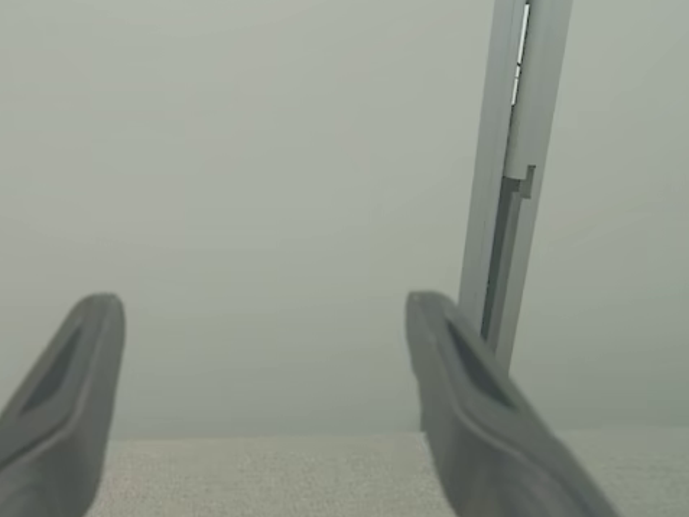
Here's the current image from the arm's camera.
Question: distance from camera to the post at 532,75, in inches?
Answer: 25.4

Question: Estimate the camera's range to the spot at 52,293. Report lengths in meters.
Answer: 0.648

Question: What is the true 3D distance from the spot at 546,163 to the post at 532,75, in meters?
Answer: 0.084

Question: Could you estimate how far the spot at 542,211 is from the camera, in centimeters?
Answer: 69.6

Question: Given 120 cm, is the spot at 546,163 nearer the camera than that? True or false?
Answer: true

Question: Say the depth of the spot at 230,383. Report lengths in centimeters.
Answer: 71.2

